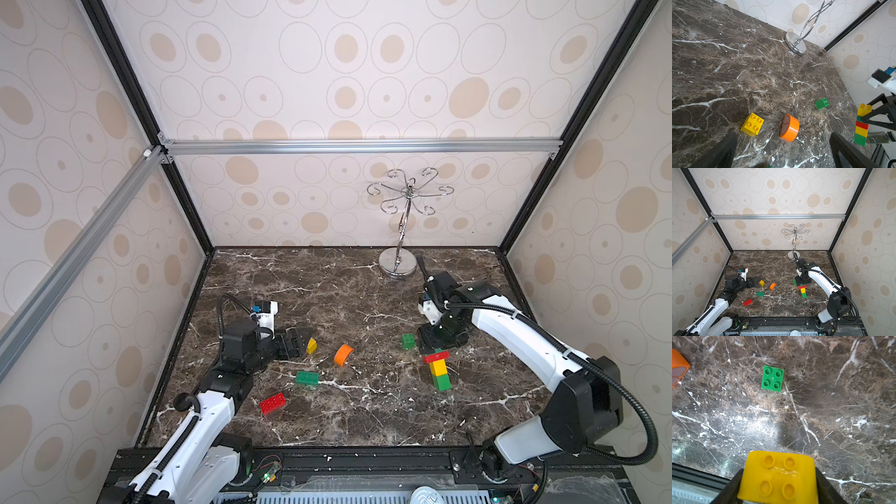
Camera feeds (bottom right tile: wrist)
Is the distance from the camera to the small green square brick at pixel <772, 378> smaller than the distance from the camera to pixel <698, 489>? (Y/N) Y
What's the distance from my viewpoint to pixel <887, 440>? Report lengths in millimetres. 223 millimeters
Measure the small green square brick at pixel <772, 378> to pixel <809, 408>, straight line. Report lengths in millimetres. 98 millimeters
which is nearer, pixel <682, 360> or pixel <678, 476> pixel <682, 360>
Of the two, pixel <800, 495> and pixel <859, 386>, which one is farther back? pixel <859, 386>
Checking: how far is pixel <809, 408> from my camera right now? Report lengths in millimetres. 200 millimeters
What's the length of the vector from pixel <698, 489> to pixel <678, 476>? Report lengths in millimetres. 69 millimeters
